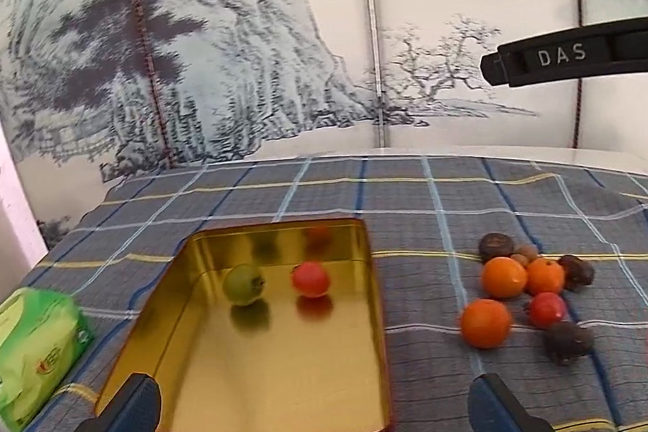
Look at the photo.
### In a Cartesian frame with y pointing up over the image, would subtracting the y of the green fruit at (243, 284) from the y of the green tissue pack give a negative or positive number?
negative

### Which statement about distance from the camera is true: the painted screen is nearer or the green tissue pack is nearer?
the green tissue pack is nearer

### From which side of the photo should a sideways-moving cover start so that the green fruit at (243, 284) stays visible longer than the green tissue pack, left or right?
left

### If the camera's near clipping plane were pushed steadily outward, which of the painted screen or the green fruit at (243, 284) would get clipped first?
the green fruit

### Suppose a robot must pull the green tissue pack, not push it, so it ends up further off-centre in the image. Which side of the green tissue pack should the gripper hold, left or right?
left

